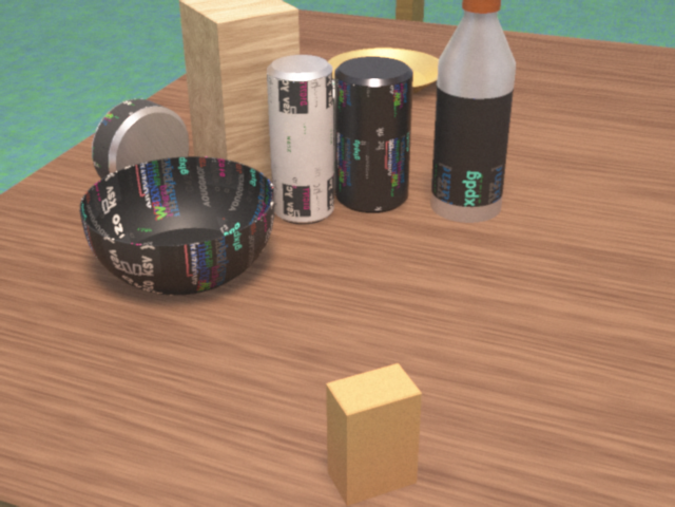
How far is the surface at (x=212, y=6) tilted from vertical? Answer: about 90°
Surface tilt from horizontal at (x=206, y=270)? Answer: about 75°
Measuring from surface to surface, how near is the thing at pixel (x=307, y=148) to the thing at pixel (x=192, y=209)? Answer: about 0.023 metres
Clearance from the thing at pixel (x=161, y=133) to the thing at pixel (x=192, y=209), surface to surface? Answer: about 0.033 metres
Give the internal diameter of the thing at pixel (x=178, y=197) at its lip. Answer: about 0.145 metres
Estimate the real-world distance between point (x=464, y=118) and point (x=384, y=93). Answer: about 0.068 metres
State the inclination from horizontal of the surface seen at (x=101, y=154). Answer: about 78°
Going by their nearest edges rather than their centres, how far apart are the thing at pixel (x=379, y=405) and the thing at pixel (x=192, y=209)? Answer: about 0.185 metres
